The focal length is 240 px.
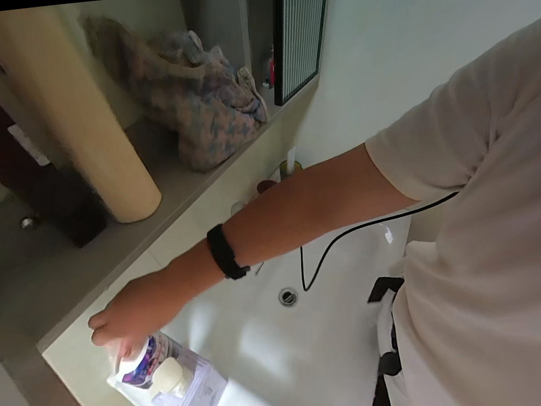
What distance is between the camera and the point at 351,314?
720mm

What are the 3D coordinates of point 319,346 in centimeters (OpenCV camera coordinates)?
(14.1, 41.1, 68.2)

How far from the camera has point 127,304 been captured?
32.3 centimetres

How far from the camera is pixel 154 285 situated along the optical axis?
32.9 centimetres

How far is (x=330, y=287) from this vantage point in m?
0.77

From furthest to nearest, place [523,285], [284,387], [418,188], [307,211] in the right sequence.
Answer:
[284,387]
[307,211]
[418,188]
[523,285]

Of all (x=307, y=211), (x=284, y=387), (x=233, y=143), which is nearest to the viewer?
(x=307, y=211)

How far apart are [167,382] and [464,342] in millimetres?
355

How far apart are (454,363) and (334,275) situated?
526 millimetres

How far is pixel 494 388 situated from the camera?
21.1 centimetres

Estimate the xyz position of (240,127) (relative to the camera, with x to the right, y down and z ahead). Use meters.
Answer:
(-0.048, -0.121, 0.382)

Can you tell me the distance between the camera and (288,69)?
563mm

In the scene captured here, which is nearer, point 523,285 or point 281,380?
point 523,285

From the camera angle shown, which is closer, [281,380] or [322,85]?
[281,380]

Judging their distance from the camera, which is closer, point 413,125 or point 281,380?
point 413,125

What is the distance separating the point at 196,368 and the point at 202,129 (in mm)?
368

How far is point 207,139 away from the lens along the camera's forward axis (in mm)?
349

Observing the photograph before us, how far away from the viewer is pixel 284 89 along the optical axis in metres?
0.66

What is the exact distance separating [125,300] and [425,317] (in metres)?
0.39

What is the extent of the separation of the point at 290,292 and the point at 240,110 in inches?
24.64

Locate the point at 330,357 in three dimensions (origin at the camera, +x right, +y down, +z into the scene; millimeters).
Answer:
(163, 424, 653)

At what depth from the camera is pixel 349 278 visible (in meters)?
0.76

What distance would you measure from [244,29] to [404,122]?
0.917 ft
